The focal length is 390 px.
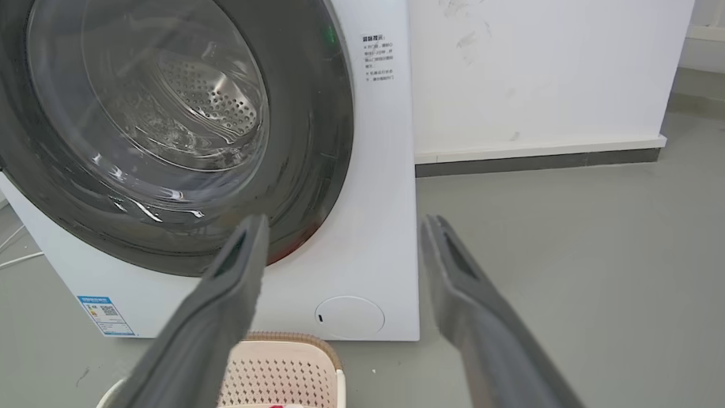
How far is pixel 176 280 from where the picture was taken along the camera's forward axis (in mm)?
620

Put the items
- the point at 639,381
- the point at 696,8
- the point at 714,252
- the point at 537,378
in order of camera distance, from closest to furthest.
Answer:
the point at 537,378
the point at 639,381
the point at 714,252
the point at 696,8

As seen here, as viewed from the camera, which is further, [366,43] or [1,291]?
[1,291]

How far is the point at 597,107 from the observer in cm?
102.3

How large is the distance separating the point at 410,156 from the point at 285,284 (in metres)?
0.288

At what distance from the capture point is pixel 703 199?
36.83 inches

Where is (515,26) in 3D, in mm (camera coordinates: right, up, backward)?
(355, 415, -931)

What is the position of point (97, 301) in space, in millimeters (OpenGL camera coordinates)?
(-476, -175, -667)

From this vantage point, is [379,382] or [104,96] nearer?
[104,96]

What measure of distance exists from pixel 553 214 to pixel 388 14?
740 millimetres

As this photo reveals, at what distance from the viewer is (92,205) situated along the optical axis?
51.4 centimetres

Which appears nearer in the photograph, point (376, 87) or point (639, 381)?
point (376, 87)

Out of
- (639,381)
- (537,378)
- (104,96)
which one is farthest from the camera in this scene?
(639,381)

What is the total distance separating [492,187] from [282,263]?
0.698 metres

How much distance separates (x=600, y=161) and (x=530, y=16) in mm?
452

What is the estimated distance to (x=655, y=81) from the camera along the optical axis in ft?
3.242

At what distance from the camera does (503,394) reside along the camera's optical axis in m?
0.068

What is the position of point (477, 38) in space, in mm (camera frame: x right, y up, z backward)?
(272, 396, -949)

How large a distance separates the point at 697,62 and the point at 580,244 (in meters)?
0.922

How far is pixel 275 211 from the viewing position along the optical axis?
0.479 metres

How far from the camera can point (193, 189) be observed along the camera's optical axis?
553 mm

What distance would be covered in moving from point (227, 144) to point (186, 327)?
0.506 metres

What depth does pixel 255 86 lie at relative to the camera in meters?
0.491
